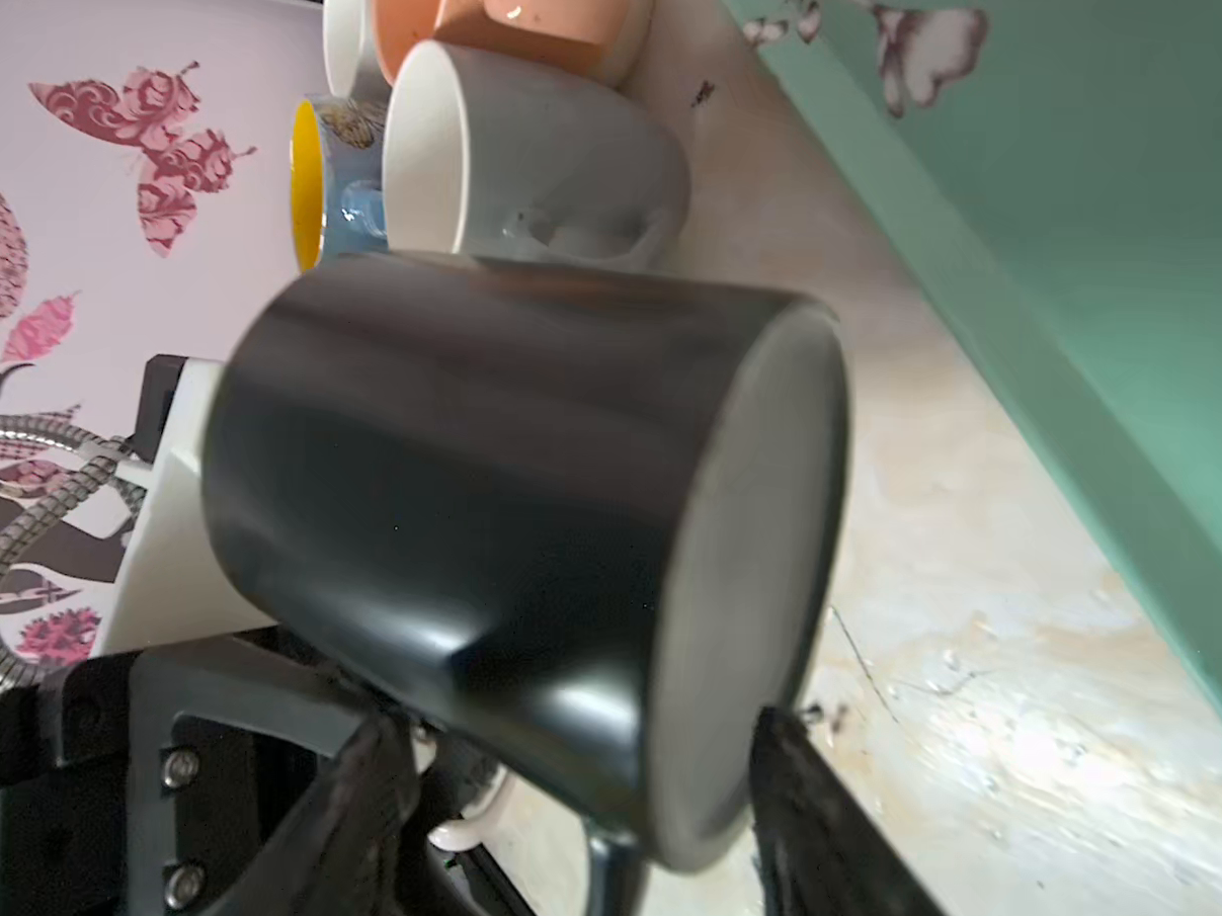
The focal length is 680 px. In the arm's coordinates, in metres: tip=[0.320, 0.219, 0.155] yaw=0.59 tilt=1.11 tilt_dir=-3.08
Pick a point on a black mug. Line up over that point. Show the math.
Black mug: at (526, 464)
Where the gripper would land: (793, 671)
Gap right in the image ≈ 0.003 m
Gap up in the image ≈ 0.038 m
Image right, in the arm's axes = (cos(yaw), sin(yaw)) = (cos(0.59), sin(0.59)) = (0.831, 0.556)
Image up, in the arm's axes = (-sin(yaw), cos(yaw)) = (-0.556, 0.831)
Move = gap right × image right + gap up × image up = 0.003 × (0.831, 0.556) + 0.038 × (-0.556, 0.831) = (-0.019, 0.033) m
Target = tip + move = (0.320, 0.219) + (-0.019, 0.033) = (0.301, 0.252) m
Distance to move = √((-0.019)² + 0.033²) = 0.038 m
Lined up already (within 0.02 m)? 0.038 ≥ 0.02, so no
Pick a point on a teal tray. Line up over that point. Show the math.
Teal tray: at (1160, 38)
Where the gripper would land: (793, 671)
Gap right in the image ≈ 0.023 m
Gap up in the image ≈ 0.112 m
Image right, in the arm's axes = (cos(yaw), sin(yaw)) = (cos(0.59), sin(0.59)) = (0.831, 0.556)
Image up, in the arm's axes = (-sin(yaw), cos(yaw)) = (-0.556, 0.831)
Move = gap right × image right + gap up × image up = 0.023 × (0.831, 0.556) + 0.112 × (-0.556, 0.831) = (-0.043, 0.106) m
Target = tip + move = (0.320, 0.219) + (-0.043, 0.106) = (0.277, 0.325) m
Distance to move = √((-0.043)² + 0.106²) = 0.114 m
Lined up already (within 0.02 m)? 0.114 ≥ 0.02, so no
